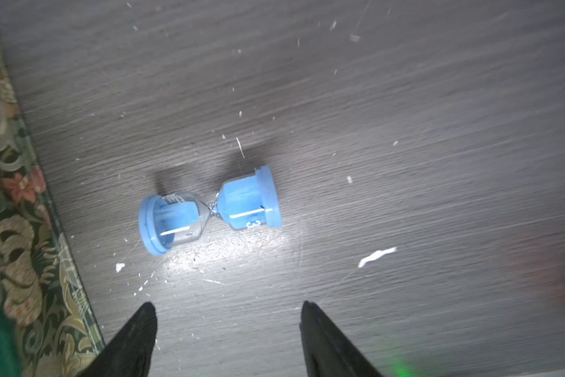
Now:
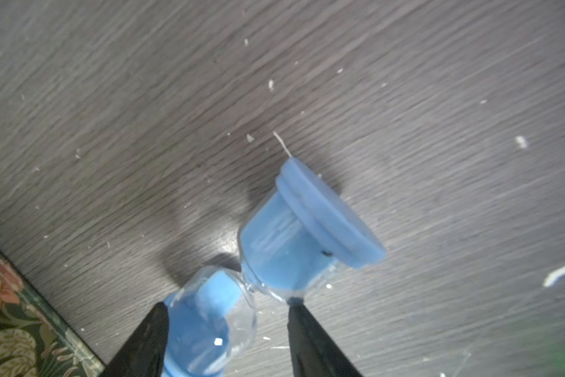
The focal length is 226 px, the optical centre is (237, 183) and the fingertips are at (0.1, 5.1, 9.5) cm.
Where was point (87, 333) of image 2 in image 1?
[75, 240]
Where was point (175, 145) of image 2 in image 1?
[182, 128]
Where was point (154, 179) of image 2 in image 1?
[163, 143]
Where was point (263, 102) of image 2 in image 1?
[234, 121]
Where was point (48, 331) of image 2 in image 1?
[45, 231]
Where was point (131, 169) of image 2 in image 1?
[151, 133]
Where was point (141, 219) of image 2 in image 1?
[147, 165]
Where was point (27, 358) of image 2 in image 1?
[27, 242]
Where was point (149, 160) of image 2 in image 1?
[164, 131]
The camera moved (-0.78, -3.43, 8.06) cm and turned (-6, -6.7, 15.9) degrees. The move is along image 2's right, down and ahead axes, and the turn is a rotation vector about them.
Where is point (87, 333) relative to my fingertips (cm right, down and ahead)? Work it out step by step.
Same point in image 1: (75, 240)
Lens distortion: small
With the camera's turn undone = (75, 240) rotated by (6, 6.7, -15.9) degrees = (132, 247)
Disparity in y = 247 − 333 = -86 px
Pixels from centre = 247 − 183 = 64 px
Depth = (focal length × move down − pixels from centre × move ahead) / disparity = (226 × (-3.43) − 64 × 8.06) / (-86) = (-775.18 − 515.84) / (-86) = -1291.02 / (-86) = 15.0 cm
Right of the camera ≈ -9.9 cm
Down from the camera ≈ 9.3 cm
From the fingertips = (right, down, depth) − fingertips = (-9.9, 9.3, 15.0) − (0.1, 5.1, 9.5) = (-10.0, 4.2, 5.5) cm
Between the fingers? no
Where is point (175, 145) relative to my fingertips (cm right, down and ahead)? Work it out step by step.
Same point in image 1: (182, 128)
Lens distortion: small, but non-square pixels can throw off triangulation
Estimated depth ≈ 10.5 cm
Right of the camera ≈ -2.9 cm
Down from the camera ≈ -1.6 cm
From the fingertips = (right, down, depth) − fingertips = (-2.9, -1.6, 10.5) − (0.1, 5.1, 9.5) = (-3.0, -6.7, 1.0) cm
Between the fingers? no
